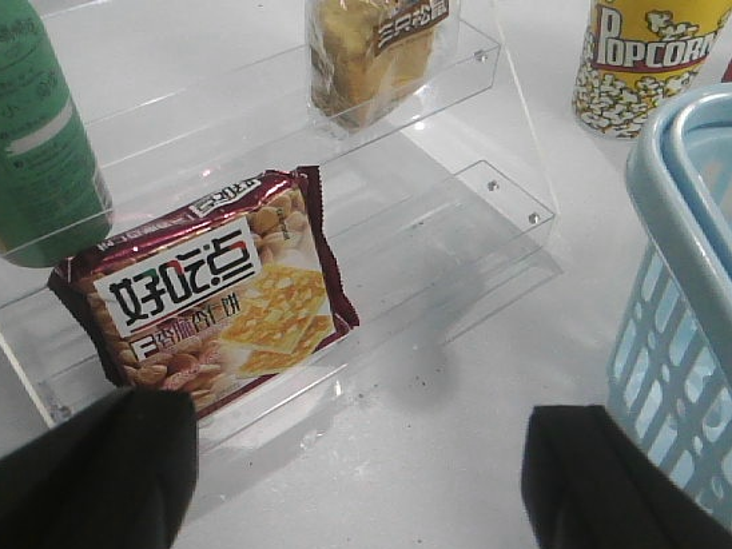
Estimate the red-brown cracker packet's real width, not how big it looks in the image.
(A) 3.5 inches
(B) 5.4 inches
B
Judging from the image, how far is the red-brown cracker packet near (210, 301) from the bread near (373, 50)?
(A) 14.2 inches
(B) 3.1 inches
(C) 6.7 inches
(D) 30.2 inches
C
